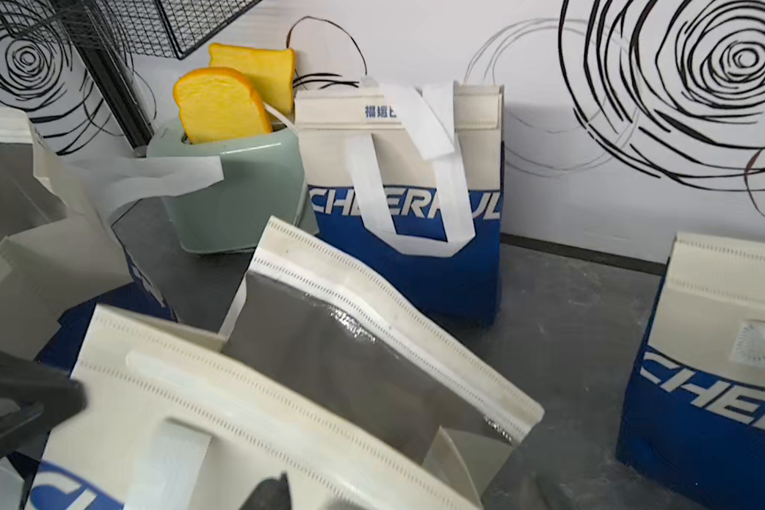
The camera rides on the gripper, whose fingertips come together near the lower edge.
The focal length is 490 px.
**Question:** Along the tool's pointing axis, how far past the tip is the bag at (401, 153)?
[a] 67.6cm
[b] 36.0cm
[c] 19.1cm
[d] 127.3cm
**Answer:** [b] 36.0cm

**Question:** I need the approach-axis distance from the fingertips to the white handle at (426, 113).
[a] 32.5cm
[b] 71.2cm
**Answer:** [a] 32.5cm

**Question:** Does the white handle at (426, 113) appear on the left or right relative to the tool tip?
[a] left
[b] right
**Answer:** [b] right

**Question:** How far does the bag at (401, 153) sit to either side of the jaws? [cm]
**Answer:** left: 0.7cm

